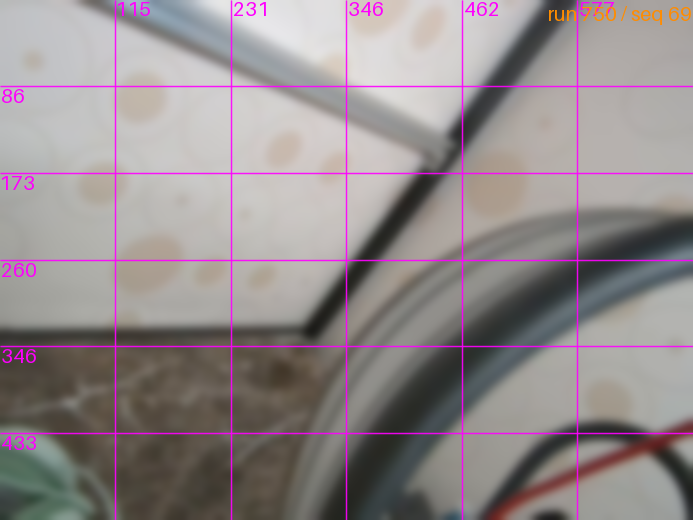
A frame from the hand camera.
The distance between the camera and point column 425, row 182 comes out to 932 mm.
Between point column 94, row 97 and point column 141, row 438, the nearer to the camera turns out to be point column 94, row 97.
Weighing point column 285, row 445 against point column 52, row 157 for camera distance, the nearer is point column 52, row 157.
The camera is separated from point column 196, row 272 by 769 mm.
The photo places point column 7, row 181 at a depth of 503 mm.
